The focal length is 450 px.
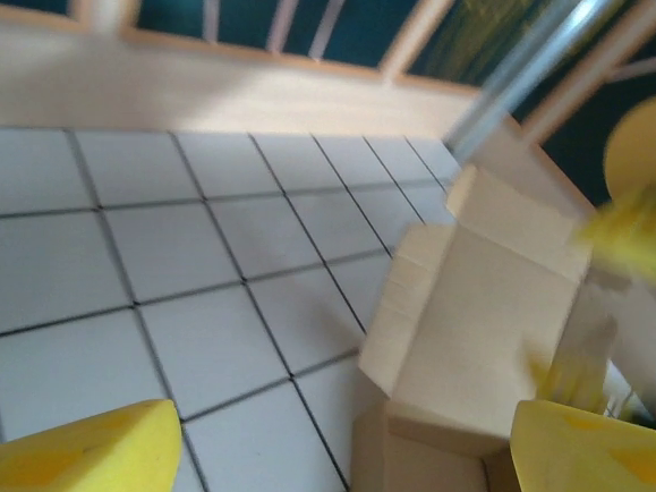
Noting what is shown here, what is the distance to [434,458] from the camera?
0.398 m

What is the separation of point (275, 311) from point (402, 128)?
427 mm

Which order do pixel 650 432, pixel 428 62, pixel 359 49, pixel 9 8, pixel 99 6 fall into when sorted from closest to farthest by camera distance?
1. pixel 650 432
2. pixel 9 8
3. pixel 99 6
4. pixel 359 49
5. pixel 428 62

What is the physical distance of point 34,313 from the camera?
31.9 cm

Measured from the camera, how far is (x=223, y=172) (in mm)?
497

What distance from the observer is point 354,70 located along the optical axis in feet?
1.833

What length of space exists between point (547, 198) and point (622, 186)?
10.7cm

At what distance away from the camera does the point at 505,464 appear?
402mm

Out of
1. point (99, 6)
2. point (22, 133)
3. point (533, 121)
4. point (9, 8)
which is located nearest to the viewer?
point (9, 8)

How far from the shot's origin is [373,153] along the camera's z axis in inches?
26.41

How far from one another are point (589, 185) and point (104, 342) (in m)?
0.682

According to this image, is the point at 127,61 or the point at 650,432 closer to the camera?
the point at 650,432

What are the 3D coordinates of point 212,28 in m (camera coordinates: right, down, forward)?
(-0.107, -0.201, 0.421)

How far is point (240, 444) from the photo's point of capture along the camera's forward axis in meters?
0.328

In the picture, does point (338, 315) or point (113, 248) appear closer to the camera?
point (113, 248)

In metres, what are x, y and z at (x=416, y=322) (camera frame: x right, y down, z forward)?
(0.070, 0.061, 0.354)

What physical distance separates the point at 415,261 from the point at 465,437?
0.558 feet

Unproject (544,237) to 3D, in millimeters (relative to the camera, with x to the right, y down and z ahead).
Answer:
(190, -7, 387)

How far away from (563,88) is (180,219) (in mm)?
606

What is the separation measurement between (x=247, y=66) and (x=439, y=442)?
41.8 cm

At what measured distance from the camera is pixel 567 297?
1.297 ft

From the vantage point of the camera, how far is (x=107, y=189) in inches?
16.18
